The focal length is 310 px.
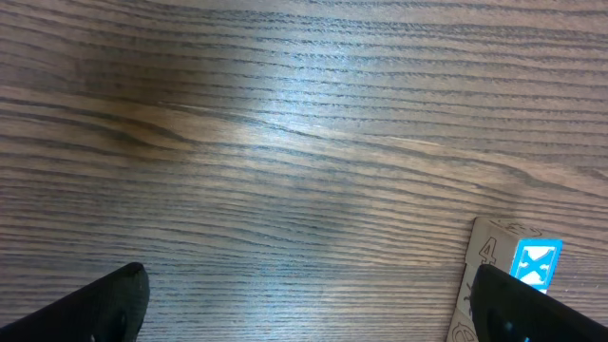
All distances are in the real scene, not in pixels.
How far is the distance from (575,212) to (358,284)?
0.509 feet

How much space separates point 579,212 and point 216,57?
244mm

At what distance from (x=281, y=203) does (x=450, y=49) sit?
0.381 ft

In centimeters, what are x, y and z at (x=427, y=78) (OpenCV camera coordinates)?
(6.2, -4.8, 15.7)

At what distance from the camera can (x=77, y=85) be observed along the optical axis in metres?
0.123

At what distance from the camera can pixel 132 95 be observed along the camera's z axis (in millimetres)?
128

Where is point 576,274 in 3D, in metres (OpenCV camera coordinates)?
(0.192, 0.072, 0.216)

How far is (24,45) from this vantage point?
0.116 m

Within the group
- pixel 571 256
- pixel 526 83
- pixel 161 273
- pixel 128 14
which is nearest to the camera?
pixel 128 14

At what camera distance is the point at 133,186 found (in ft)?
0.447

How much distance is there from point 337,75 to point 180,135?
7.7cm

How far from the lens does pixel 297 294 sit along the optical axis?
168 mm

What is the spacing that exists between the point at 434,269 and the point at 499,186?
0.206 ft

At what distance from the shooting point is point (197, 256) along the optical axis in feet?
0.492

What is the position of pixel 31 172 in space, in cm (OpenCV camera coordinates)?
(-11.3, 0.0, 12.6)

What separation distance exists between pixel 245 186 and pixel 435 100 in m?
0.107

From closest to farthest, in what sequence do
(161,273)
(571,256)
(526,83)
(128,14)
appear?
1. (128,14)
2. (161,273)
3. (526,83)
4. (571,256)

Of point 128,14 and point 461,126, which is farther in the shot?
point 461,126

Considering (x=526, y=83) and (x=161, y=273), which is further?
(x=526, y=83)

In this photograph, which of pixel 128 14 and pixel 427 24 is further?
pixel 427 24

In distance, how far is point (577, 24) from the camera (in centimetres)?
16.9

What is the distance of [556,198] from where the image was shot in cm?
19.5

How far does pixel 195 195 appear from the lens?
143 millimetres
